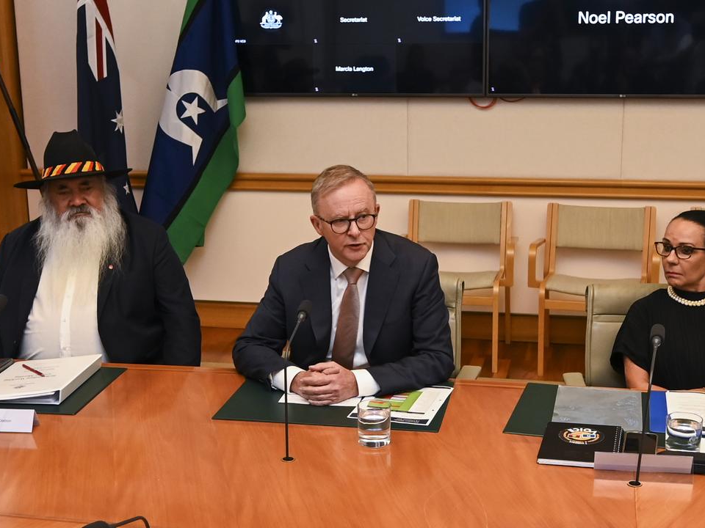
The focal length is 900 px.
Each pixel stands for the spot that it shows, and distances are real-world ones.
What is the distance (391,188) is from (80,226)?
2558 millimetres

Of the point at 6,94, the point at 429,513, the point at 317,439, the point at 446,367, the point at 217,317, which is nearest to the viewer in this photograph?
the point at 429,513

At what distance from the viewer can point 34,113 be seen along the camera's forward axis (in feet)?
19.4

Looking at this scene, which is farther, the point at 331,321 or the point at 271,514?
the point at 331,321

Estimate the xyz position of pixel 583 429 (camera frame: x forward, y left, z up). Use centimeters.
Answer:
(237, -61, -43)

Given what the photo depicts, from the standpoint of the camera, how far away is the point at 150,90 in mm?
5735

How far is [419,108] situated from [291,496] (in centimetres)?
375

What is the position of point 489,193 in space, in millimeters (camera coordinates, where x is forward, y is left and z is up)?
(5474, -830, 430)

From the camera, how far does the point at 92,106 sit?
541 cm

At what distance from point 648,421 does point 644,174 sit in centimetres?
331

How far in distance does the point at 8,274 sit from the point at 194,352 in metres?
0.75

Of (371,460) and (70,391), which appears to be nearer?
(371,460)

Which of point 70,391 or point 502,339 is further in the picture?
point 502,339

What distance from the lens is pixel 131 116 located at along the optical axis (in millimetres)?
5787

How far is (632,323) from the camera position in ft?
10.0

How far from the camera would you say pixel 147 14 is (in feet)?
18.5

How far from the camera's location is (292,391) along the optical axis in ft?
8.74

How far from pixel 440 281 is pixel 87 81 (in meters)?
3.13

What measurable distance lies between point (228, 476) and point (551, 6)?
3.84m

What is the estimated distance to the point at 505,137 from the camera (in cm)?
541

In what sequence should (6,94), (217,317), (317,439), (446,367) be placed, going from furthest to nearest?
(217,317) → (6,94) → (446,367) → (317,439)

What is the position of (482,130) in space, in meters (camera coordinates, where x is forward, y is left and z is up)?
(5.43, -0.78, 0.81)

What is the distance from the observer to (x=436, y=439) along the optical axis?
235 centimetres
